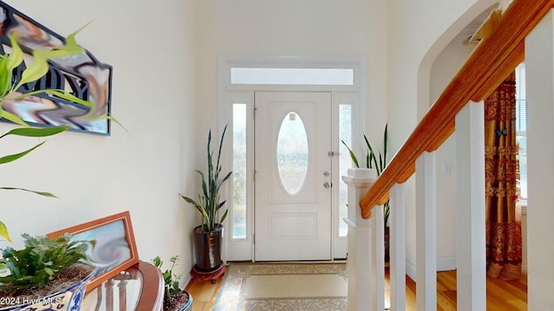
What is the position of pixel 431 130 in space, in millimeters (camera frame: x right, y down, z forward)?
(402, -65, 619)

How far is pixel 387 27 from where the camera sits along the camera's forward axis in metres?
2.81

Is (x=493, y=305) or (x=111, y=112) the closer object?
(x=111, y=112)

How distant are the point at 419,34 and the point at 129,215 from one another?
2.79m

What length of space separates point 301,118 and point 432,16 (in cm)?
152

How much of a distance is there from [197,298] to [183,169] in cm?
117

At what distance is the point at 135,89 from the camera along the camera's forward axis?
1.51 m

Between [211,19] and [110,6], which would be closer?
[110,6]

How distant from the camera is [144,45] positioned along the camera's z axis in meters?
1.63

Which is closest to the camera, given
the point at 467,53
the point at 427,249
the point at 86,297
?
the point at 427,249

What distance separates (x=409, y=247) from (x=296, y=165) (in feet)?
4.76

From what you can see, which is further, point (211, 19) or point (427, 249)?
point (211, 19)

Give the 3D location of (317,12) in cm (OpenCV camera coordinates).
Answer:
(47, -167, 278)

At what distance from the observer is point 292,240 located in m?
2.82

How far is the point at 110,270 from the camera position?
1.01 meters

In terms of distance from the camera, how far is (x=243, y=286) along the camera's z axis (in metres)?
2.29

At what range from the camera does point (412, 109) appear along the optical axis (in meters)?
2.34

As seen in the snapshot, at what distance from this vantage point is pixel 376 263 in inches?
38.1

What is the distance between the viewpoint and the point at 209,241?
234cm

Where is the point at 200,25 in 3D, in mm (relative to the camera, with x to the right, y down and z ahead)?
(-886, -1503, 2745)

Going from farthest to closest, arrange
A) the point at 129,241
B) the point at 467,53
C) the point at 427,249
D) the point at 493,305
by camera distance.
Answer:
the point at 467,53 > the point at 493,305 > the point at 129,241 > the point at 427,249

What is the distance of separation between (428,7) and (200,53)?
7.66 feet

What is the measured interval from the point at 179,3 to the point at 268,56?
1.01 meters
